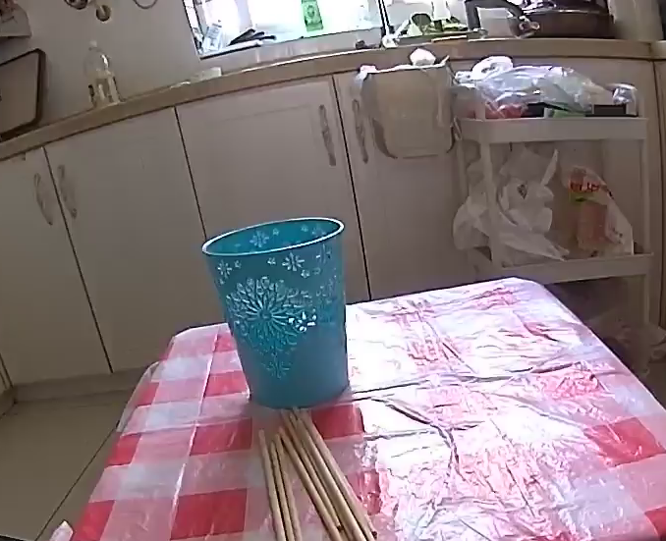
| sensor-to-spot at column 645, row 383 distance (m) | 1.22 |
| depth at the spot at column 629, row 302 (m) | 1.22 |
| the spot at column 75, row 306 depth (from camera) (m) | 1.56 |
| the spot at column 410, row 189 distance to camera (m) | 1.38 |
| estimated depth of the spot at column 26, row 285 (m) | 1.55 |
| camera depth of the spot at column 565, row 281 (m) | 1.14 |
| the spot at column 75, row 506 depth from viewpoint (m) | 1.15 |
